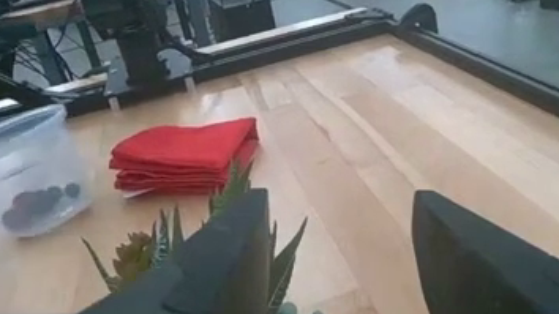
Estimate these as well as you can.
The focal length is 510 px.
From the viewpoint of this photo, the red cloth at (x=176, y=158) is 48 cm away.
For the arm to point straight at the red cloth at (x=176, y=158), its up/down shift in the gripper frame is 13 cm down.
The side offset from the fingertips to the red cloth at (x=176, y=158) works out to 13 cm to the left.
